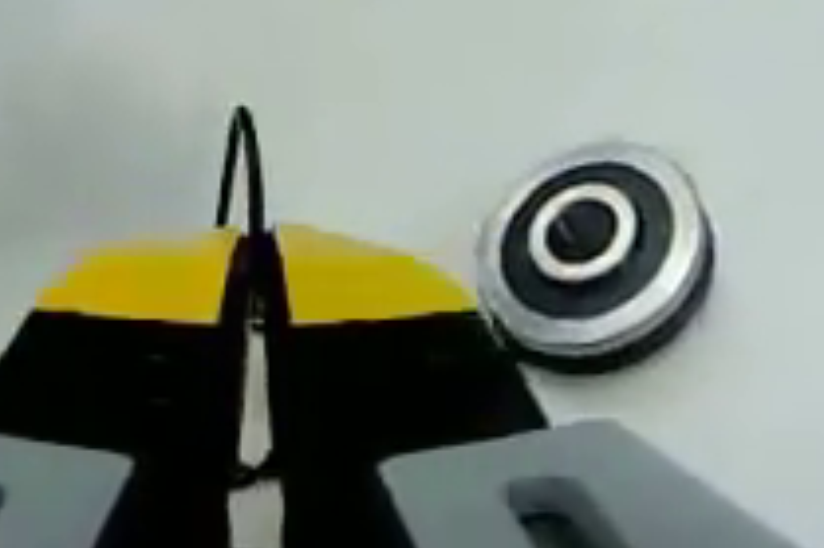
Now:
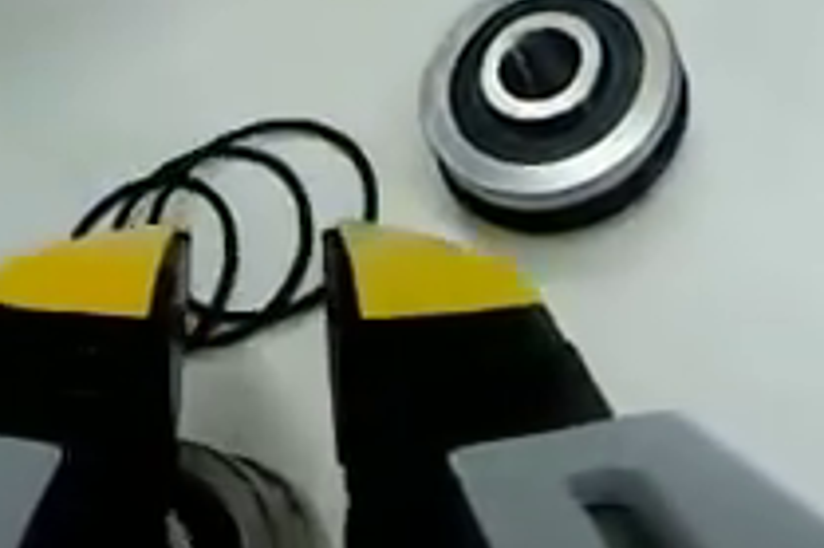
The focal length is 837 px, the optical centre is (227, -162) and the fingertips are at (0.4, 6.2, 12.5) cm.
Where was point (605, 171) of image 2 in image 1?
[640, 320]
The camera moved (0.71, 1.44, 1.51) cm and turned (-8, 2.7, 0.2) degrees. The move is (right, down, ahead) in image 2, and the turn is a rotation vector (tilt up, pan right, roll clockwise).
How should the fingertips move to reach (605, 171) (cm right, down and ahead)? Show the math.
Match in image 1: (640, 320)
Lens distortion: too large to triangulate
Depth ≈ 10.6 cm
Right of the camera ≈ 5.5 cm
Down from the camera ≈ 4.8 cm
Offset = (right, down, depth) − fingertips = (5.5, 4.8, 10.6) − (0.4, 6.2, 12.5) = (5.1, -1.4, -1.9) cm
Would closing now pinch that exact spot? no
